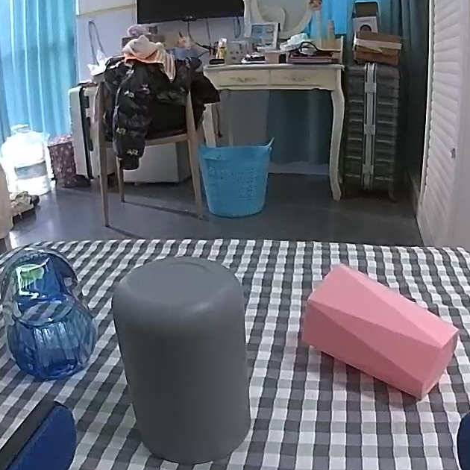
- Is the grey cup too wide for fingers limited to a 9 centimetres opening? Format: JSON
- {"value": false}
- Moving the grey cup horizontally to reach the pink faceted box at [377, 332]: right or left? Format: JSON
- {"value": "right"}
